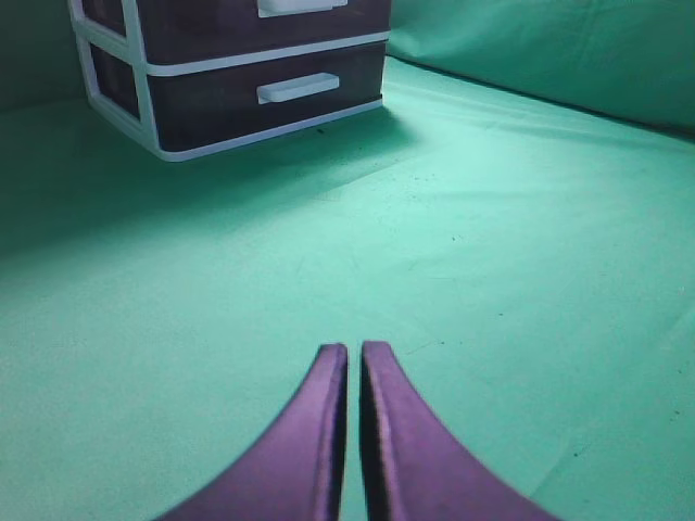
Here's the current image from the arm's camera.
I'm checking: the surface at (x=677, y=84) further than 200 cm from the camera? Answer yes or no.
no
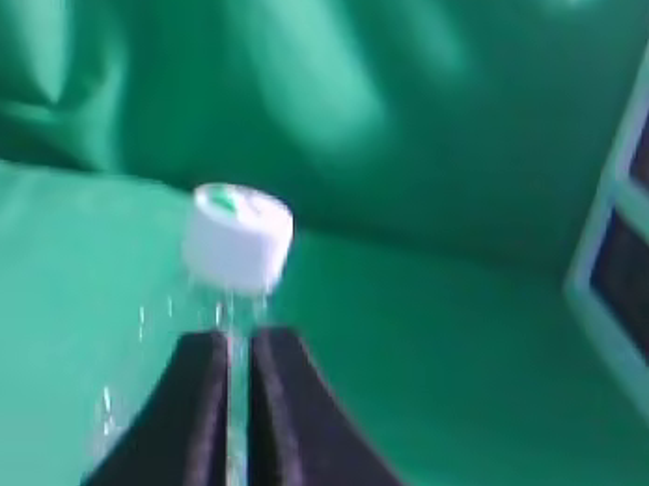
I'm checking: the surface at (x=502, y=218) further than 120 cm from the camera? Answer yes or no.
no
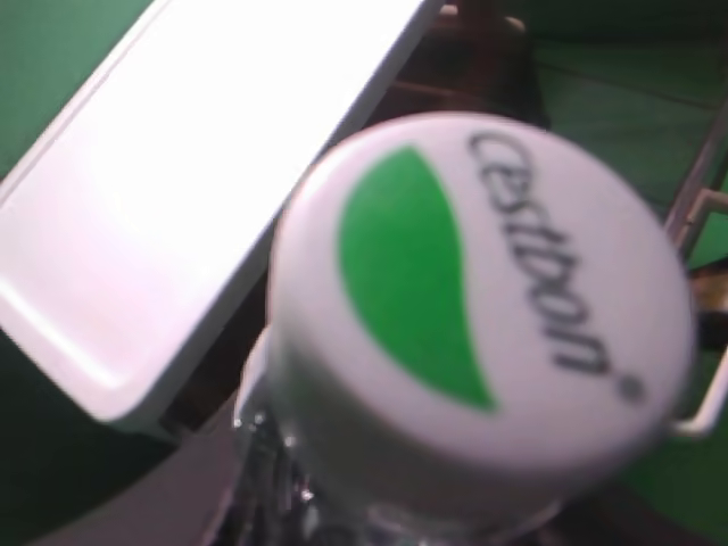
I'm checking: the surface at (x=152, y=189) further than 70 cm from the camera? Answer yes or no.
no
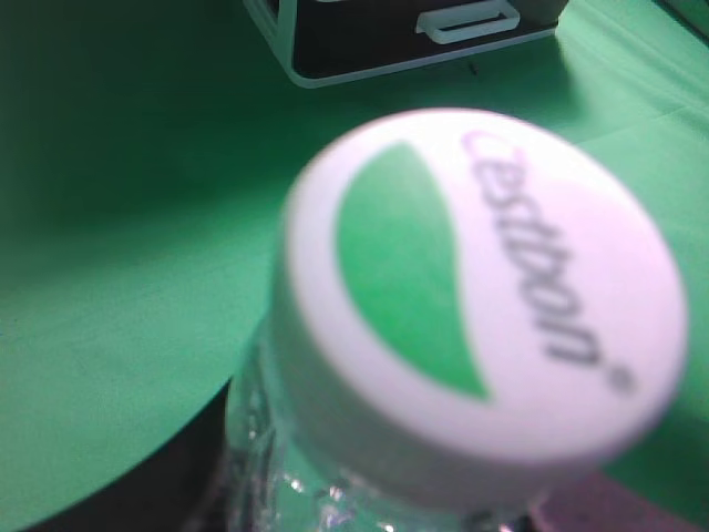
I'm checking: the surface at (x=548, y=27) further than 80 cm from the camera? Answer yes or no.
no
